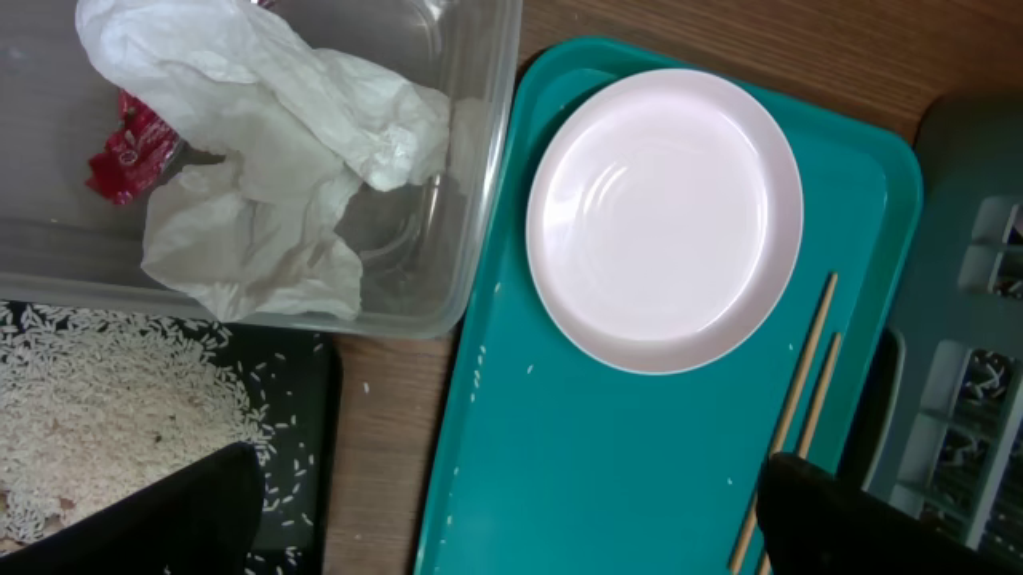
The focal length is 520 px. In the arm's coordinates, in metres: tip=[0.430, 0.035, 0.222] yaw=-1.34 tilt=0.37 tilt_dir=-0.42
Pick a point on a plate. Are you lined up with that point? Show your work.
Plate: at (665, 213)
Where the gripper would land: (440, 323)
Gap right in the picture: about 0.153 m
Gap up in the picture: about 0.044 m
Picture right, in the arm's axes = (cos(yaw), sin(yaw)) = (cos(-1.34), sin(-1.34)) = (0.229, -0.973)
Picture up, in the arm's axes = (-sin(yaw), cos(yaw)) = (0.973, 0.229)
Move = gap right * picture right + gap up * picture up = 0.153 * (0.229, -0.973) + 0.044 * (0.973, 0.229) = (0.078, -0.139) m
Goal = tip + move = (0.430, 0.035) + (0.078, -0.139) = (0.508, -0.104) m
Length of the move = sqrt(0.078^2 + (-0.139)^2) = 0.159 m
Lined up (within 0.02 m)? 0.159 >= 0.02, so no
